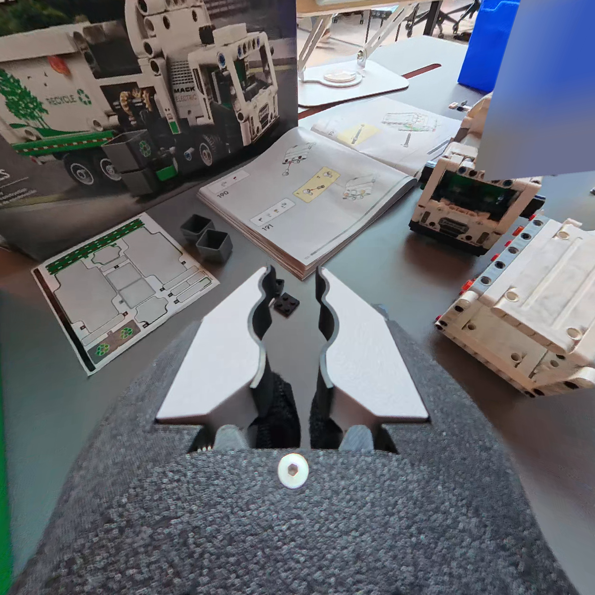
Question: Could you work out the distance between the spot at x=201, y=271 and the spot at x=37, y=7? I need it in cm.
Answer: 19.6 cm

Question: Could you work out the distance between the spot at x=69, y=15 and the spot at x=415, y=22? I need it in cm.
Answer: 409.1 cm

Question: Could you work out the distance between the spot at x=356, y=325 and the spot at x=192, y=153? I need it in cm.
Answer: 29.2 cm

